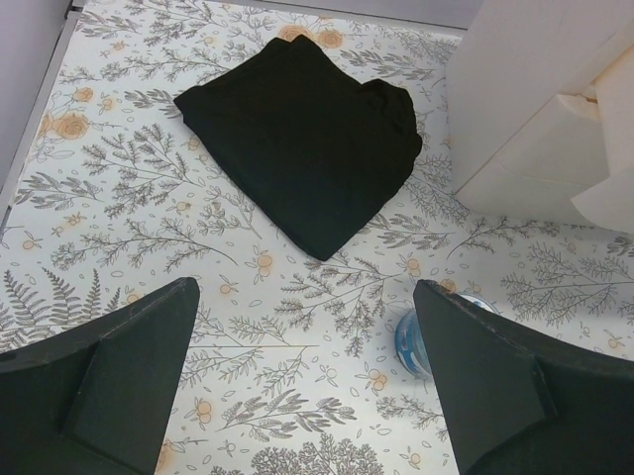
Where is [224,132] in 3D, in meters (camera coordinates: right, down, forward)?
(-0.081, -0.105, 0.372)

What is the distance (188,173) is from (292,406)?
23.2cm

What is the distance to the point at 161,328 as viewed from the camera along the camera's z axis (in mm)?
116

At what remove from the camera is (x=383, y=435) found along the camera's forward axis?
1.033ft

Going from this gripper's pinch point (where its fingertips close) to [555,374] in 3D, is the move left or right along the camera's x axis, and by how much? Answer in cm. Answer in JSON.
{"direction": "right", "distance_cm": 4.4}

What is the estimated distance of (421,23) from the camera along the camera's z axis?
1.589ft

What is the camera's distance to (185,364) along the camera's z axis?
1.044 feet

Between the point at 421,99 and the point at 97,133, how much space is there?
34.1 cm

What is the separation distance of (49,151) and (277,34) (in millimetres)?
272

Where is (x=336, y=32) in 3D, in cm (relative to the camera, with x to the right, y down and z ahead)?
(3.2, -24.5, 45.1)

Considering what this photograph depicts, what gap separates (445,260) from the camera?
0.37 m

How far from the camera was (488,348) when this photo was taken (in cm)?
9.0

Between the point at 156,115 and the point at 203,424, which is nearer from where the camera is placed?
the point at 203,424

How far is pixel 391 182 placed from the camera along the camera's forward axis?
1.205ft

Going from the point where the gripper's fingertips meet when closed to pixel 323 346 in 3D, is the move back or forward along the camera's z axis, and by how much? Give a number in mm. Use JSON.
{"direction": "forward", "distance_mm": 184}

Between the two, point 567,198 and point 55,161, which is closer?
point 567,198

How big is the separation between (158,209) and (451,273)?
281 mm

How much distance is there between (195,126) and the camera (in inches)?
14.71

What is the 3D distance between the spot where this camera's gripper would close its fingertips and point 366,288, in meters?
0.21

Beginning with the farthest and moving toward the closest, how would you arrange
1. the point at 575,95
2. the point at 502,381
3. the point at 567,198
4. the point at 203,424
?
1. the point at 567,198
2. the point at 203,424
3. the point at 575,95
4. the point at 502,381

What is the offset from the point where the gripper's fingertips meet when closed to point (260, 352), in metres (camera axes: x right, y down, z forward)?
(-0.040, 0.076, 0.177)

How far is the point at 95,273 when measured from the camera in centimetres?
33.5

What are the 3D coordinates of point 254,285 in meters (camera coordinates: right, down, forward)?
(-0.049, 0.039, 0.345)

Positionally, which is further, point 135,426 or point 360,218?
point 360,218

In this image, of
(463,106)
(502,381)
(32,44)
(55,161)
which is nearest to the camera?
(502,381)

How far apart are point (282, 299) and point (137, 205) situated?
0.528 feet

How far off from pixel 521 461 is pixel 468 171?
33.6cm
